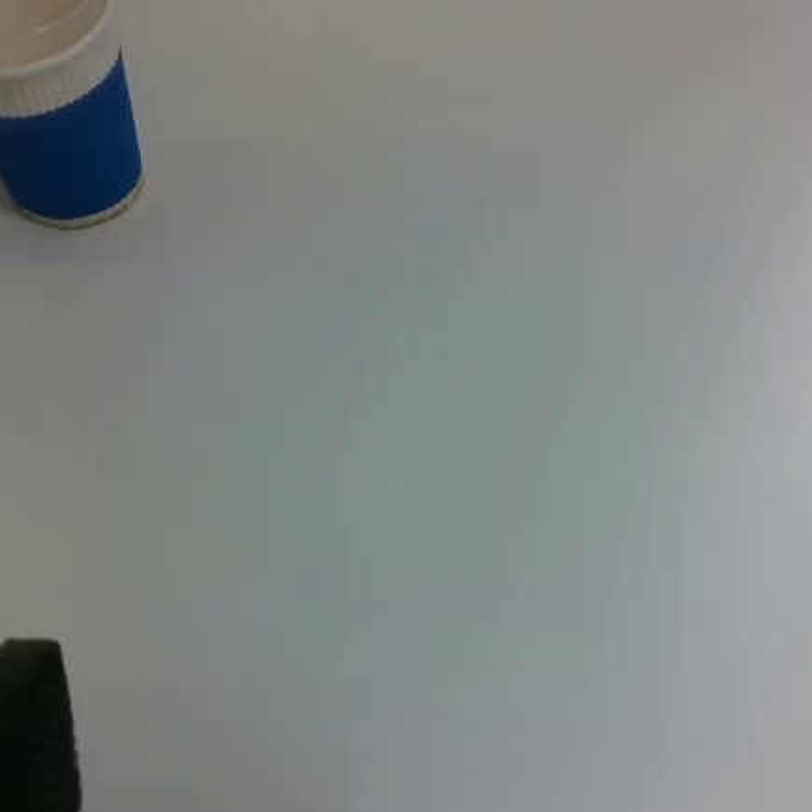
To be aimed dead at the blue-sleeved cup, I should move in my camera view up.
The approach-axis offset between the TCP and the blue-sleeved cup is 13.1 inches.
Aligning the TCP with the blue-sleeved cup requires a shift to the left.
